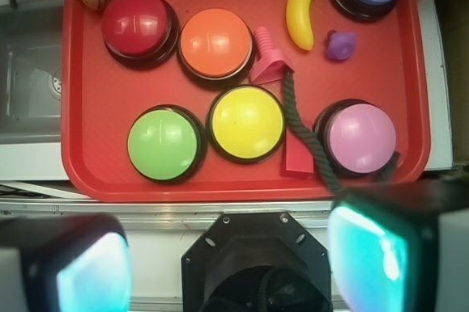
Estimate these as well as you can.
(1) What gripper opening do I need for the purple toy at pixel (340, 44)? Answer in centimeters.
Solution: around 3.2 cm
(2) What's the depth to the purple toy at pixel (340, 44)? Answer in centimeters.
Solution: around 28.0 cm
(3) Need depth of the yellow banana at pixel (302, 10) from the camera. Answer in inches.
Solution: around 11.2 in
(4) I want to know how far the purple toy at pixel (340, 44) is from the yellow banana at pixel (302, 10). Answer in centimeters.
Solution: around 5.6 cm
